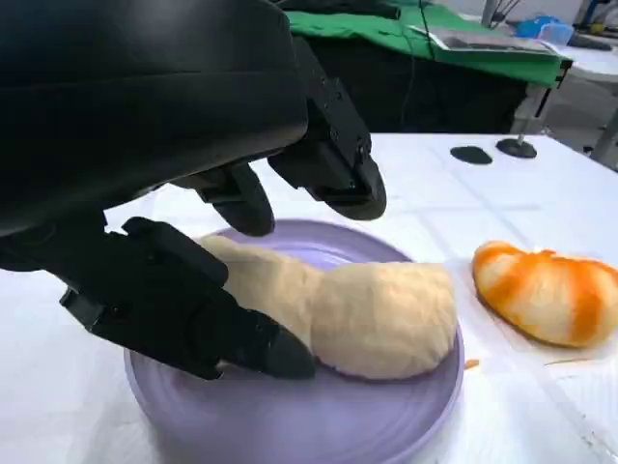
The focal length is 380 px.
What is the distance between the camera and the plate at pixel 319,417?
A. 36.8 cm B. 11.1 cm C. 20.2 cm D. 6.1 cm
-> C
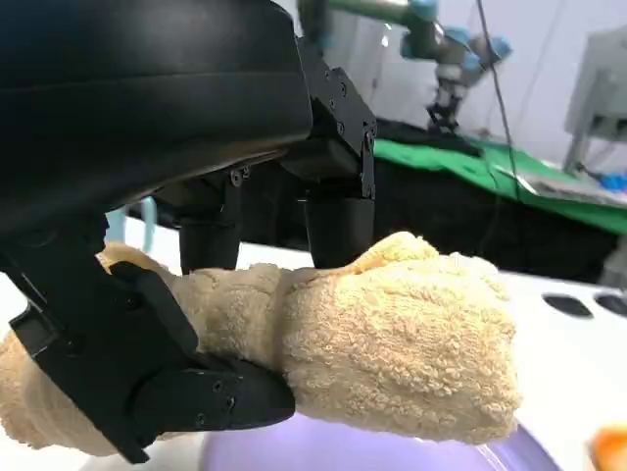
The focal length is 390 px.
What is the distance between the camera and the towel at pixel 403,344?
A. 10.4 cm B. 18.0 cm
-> A
